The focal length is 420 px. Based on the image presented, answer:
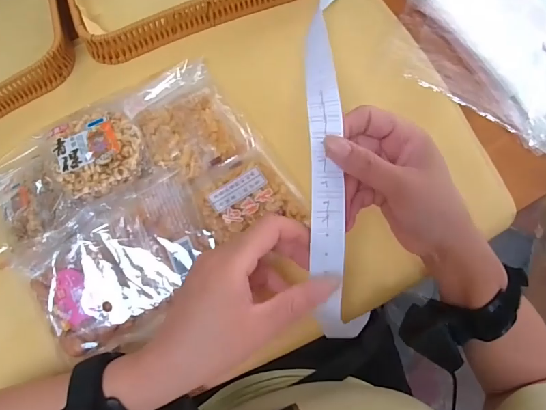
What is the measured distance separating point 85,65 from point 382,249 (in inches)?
13.29

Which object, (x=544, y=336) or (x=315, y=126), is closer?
(x=315, y=126)

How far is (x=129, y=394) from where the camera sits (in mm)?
216

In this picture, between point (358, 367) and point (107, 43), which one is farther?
point (358, 367)

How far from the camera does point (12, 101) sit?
35.9 cm

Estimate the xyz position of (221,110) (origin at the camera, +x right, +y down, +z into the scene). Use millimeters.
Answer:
(-43, -80, 346)

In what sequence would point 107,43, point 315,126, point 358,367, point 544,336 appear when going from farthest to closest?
point 358,367, point 107,43, point 544,336, point 315,126

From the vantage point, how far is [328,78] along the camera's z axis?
273 mm

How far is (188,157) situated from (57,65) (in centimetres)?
17.9

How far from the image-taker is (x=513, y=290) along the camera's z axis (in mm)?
268

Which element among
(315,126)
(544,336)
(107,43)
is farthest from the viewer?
(107,43)

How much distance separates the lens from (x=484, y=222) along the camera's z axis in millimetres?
334

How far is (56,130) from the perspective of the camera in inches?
12.23

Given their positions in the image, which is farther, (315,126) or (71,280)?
(71,280)

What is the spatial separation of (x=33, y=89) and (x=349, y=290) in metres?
0.35

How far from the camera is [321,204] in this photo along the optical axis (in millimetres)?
250

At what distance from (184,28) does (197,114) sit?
0.12 m

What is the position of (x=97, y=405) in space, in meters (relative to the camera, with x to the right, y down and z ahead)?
(-0.101, 0.114, 0.205)

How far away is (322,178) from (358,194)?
0.04 m

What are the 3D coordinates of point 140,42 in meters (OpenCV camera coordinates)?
(-0.126, -0.161, 0.373)

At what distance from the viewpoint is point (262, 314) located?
0.752ft

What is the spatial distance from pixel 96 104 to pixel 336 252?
24.9cm

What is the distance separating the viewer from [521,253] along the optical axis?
100.3 cm
